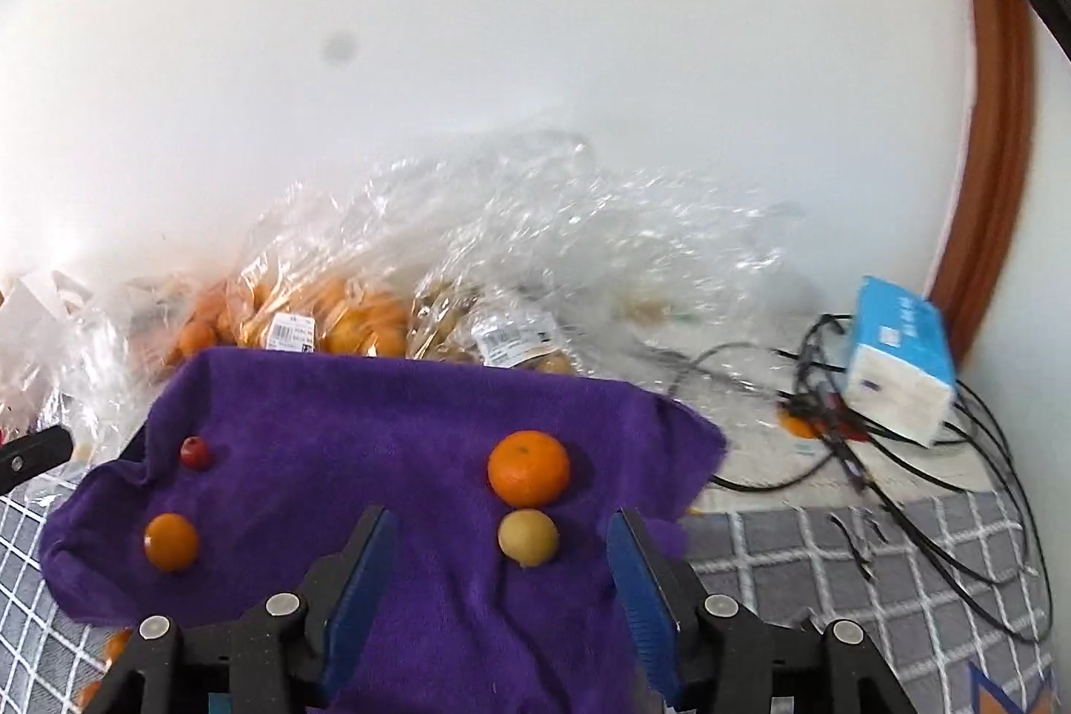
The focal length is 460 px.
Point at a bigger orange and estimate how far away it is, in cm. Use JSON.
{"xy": [529, 467], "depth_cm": 21.9}
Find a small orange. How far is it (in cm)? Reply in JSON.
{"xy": [170, 541], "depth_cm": 19.4}
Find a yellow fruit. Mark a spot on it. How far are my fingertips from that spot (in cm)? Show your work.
Where the fingertips would meet: at (506, 525), depth ≈ 12.9 cm
Yellow fruit: at (529, 536), depth ≈ 19.6 cm
Forward = object depth - fingertip depth = 19.6 - 12.9 = 6.7 cm
Right of the fingertips ≈ 1.1 cm
Down from the fingertips ≈ 2.4 cm
Distance = √(forward² + right² + down²) = √(6.7² + 1.1² + 2.4²) = 7.2 cm
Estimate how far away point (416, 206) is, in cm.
32.8
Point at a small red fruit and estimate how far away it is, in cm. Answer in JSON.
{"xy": [195, 451], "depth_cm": 25.3}
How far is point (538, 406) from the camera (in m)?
0.257
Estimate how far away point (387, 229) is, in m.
0.334
